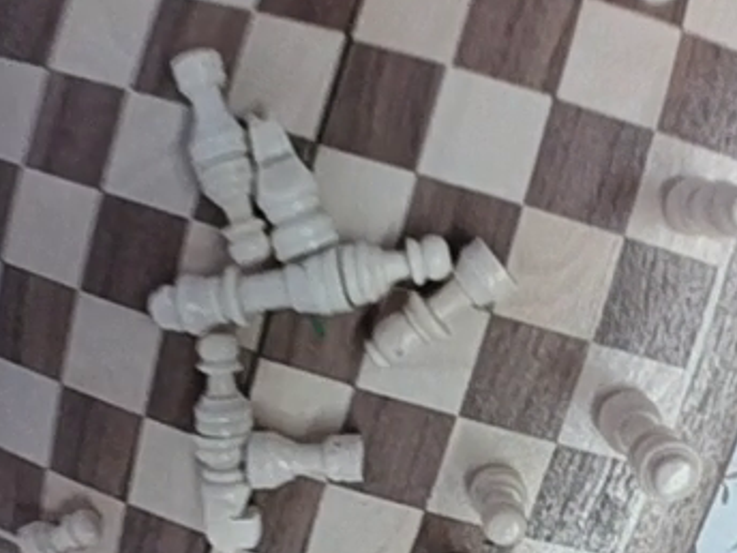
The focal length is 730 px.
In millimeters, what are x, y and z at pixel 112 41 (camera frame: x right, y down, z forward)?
(-76, -69, 199)

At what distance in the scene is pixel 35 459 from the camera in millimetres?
217

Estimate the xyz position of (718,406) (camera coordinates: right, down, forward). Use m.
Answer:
(0.102, 0.038, 0.194)

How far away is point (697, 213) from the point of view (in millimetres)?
169

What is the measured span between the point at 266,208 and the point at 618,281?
0.317ft

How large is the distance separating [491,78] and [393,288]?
63 millimetres

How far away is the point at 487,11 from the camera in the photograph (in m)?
0.188

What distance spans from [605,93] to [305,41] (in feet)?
0.274

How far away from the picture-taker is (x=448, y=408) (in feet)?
0.659

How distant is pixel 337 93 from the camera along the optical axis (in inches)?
7.64

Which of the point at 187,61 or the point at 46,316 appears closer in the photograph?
the point at 187,61

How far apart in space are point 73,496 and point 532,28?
19.9 cm

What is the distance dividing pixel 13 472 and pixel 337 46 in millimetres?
170

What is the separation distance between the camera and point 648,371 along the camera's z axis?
195mm

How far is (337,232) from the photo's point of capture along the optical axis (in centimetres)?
19.8

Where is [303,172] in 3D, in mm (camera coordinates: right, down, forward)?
(-17, -26, 184)

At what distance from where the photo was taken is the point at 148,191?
0.665 ft

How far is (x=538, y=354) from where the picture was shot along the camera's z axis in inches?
7.76

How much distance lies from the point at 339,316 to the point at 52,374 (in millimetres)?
93
